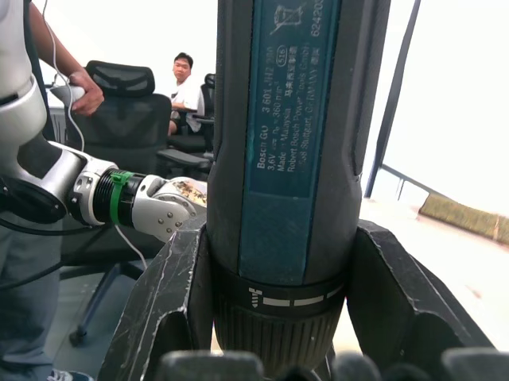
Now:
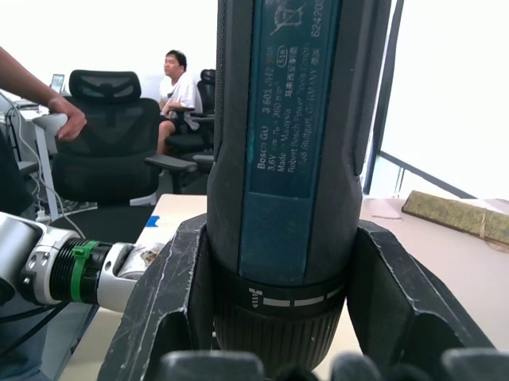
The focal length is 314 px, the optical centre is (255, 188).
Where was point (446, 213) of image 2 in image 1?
[462, 216]
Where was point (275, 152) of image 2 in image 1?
moved
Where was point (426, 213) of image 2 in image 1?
[443, 215]
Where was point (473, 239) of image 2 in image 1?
[487, 241]
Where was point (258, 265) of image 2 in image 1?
on the gripper
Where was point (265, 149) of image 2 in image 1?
moved
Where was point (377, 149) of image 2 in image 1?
[379, 162]
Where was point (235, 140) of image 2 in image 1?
on the gripper
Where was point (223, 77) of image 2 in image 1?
on the gripper
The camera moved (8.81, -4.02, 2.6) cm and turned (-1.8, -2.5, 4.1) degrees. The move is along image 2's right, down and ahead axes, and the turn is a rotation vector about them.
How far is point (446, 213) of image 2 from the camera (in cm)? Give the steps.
Match in image 1: (462, 216)
Lens distortion: small
With the camera's turn undone = (462, 216) rotated by (1.8, 2.5, -4.1) degrees = (483, 191)
Shift in x = 483 − 446 = 37 px
Pixels from centre = 483 − 255 = 228 px
Depth = (focal length × move right − pixels from centre × move ahead) / shift = (314 × 8.81 − 228 × 2.6) / 37 = (2766.34 − 592.8) / 37 = 2173.54 / 37 = 58.7 cm
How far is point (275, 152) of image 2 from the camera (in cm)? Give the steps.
Match in image 1: it moved, so can't triangulate
Depth ≈ 6.3 cm
